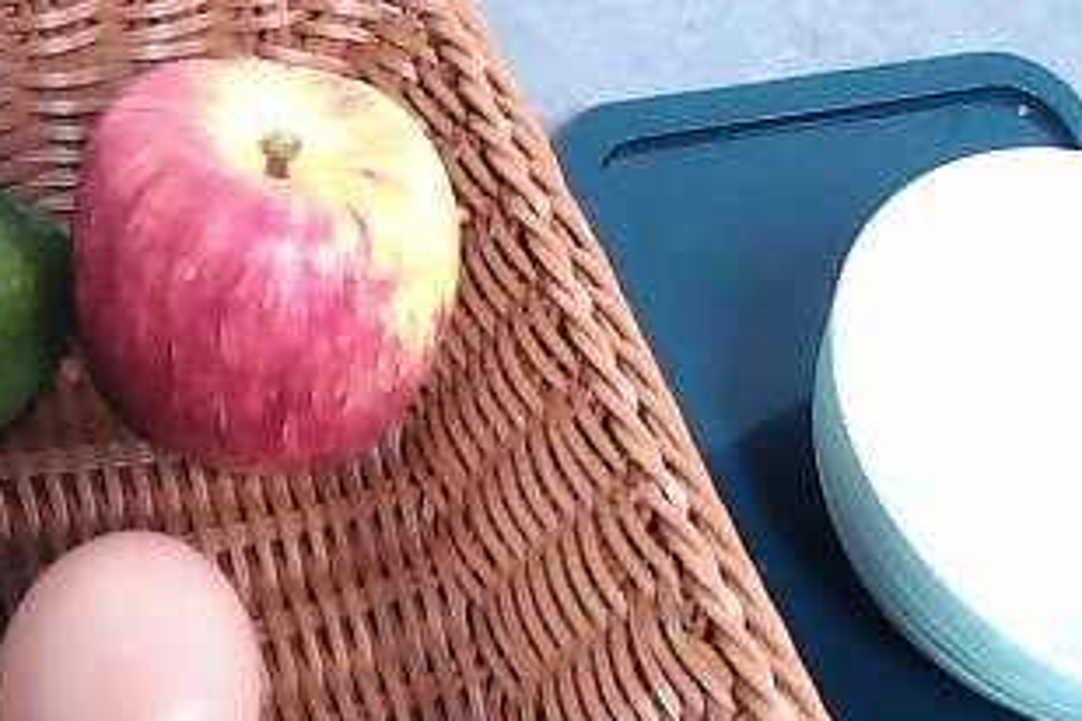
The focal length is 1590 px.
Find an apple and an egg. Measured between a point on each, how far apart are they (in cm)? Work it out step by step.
Apple: at (267, 208), depth ≈ 27.2 cm
Egg: at (127, 680), depth ≈ 25.6 cm
Difference in the image plane ≈ 8.1 cm
Depth difference = 27.2 - 25.6 = 1.6 cm
Straight-line distance = sqrt(difference in the image plane^2 + depth difference^2) = sqrt(8.1^2 + 1.6^2) = 8.3 cm
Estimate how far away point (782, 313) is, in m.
0.40
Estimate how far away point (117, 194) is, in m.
0.28
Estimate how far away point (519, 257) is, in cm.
31.3
